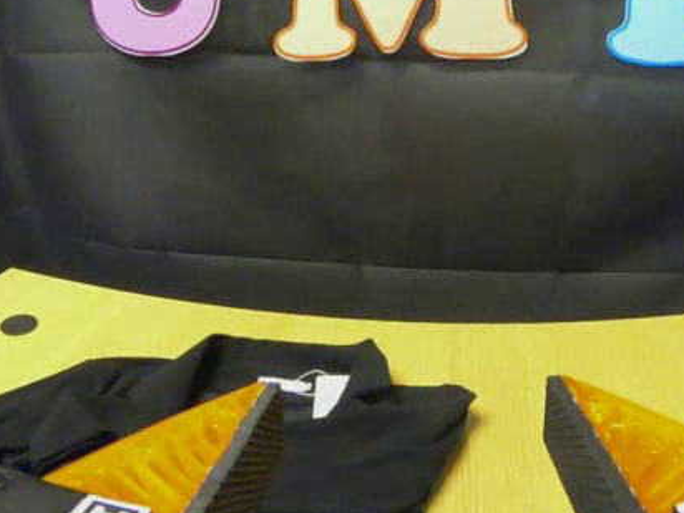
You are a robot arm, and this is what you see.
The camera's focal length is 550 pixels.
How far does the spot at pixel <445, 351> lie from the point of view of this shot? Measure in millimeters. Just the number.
582
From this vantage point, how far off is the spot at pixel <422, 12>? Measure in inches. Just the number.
27.1
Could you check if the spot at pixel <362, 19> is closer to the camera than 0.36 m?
no
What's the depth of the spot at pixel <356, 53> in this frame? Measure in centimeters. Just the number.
72.5
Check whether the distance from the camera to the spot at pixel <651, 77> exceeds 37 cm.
yes
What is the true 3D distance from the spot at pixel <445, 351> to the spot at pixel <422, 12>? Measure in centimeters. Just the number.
51.4
